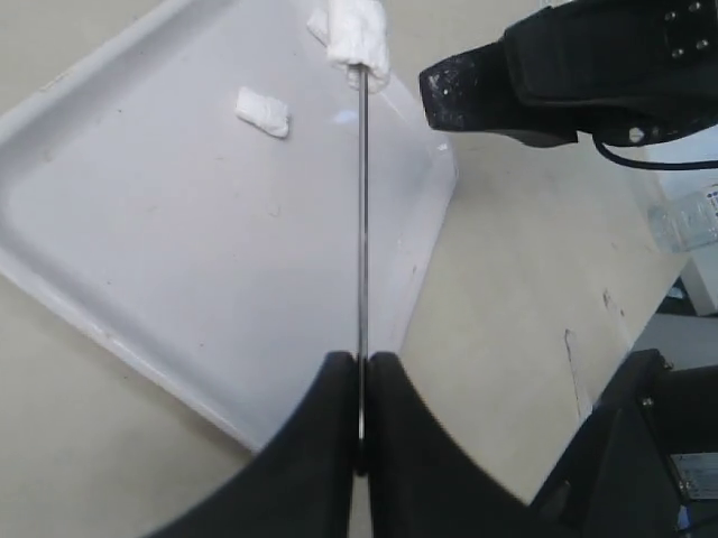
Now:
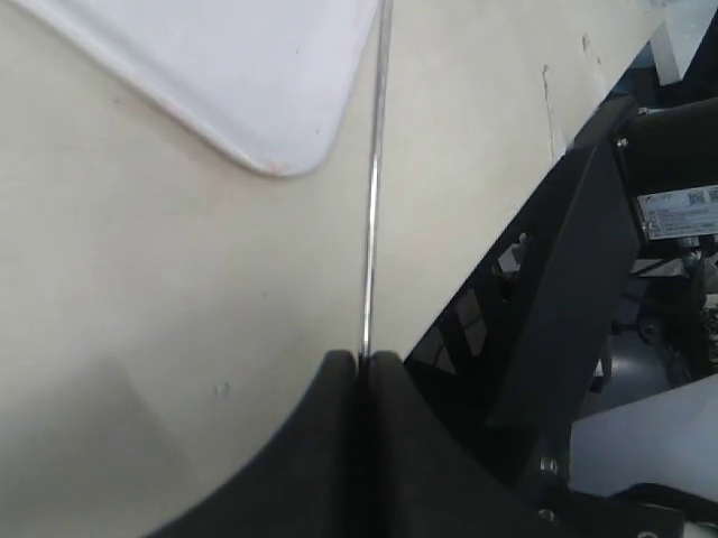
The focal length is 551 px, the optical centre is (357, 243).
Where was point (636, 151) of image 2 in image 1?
[663, 410]
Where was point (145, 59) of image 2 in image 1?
[230, 399]
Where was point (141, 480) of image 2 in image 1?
out of view
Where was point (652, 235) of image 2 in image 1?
[691, 495]
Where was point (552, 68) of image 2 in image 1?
[574, 331]
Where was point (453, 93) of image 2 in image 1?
[477, 372]
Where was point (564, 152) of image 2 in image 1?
[591, 412]
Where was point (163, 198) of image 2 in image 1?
hidden
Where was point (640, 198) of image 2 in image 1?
[673, 457]
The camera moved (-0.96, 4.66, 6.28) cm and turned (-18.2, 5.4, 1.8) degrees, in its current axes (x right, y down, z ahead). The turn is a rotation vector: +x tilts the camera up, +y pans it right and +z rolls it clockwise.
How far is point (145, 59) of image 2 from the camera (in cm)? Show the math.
In image 1: (230, 399)
Lens distortion: small
With the camera's turn undone = (230, 399) rotated by (18.2, -5.4, -1.8) degrees = (182, 226)
Parallax in y = 226 - 59 = 167 px
Pixels from centre = 226 - 243 = -17 px
Depth = (focal length * move down - pixels from centre * move ahead) / parallax = (551 * 4.66 - (-17) * 6.28) / 167 = (2567.66 - (-106.76)) / 167 = 2674.42 / 167 = 16.0 cm
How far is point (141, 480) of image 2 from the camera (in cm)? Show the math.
In image 1: out of view, so can't triangulate
Depth by eye ≈ 14.7 cm
